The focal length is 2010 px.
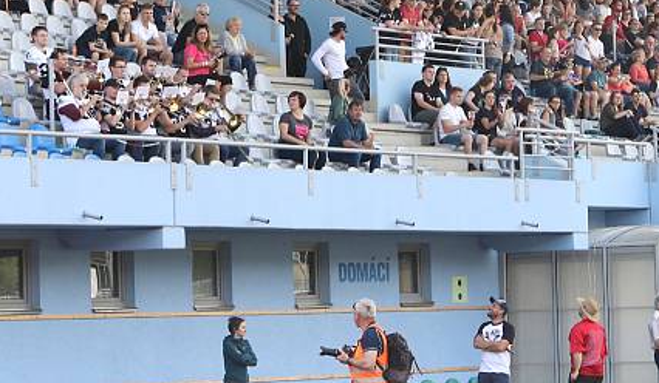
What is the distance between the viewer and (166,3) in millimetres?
28738

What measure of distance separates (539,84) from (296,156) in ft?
24.0

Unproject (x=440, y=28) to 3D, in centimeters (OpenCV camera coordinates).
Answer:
(180, -265, 3257)

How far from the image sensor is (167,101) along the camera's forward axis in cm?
2473

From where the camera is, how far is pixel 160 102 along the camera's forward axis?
24.7 m

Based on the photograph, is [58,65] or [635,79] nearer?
[58,65]

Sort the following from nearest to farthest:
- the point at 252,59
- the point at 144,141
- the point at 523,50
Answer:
1. the point at 144,141
2. the point at 252,59
3. the point at 523,50

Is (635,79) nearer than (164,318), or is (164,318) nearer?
(164,318)

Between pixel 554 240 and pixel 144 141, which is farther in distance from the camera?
pixel 554 240

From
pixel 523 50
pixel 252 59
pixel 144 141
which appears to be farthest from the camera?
pixel 523 50

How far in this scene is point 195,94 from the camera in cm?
2532

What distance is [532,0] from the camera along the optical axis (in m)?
36.3

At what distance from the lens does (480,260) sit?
29.7 meters

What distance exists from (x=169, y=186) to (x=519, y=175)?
283 inches

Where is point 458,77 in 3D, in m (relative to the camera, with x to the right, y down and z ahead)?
(2.05, -1.80, 31.75)

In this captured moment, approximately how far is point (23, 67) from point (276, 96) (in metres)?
4.48

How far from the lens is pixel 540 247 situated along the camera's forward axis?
1149 inches

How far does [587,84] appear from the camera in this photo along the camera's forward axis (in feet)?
111

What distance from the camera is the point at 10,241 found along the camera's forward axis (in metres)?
23.7

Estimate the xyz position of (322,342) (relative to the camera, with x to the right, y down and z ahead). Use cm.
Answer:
(-9, 203, 2708)

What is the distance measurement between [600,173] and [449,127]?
2692 millimetres

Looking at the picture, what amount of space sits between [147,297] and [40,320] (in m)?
1.78

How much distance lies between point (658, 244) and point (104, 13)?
27.5ft
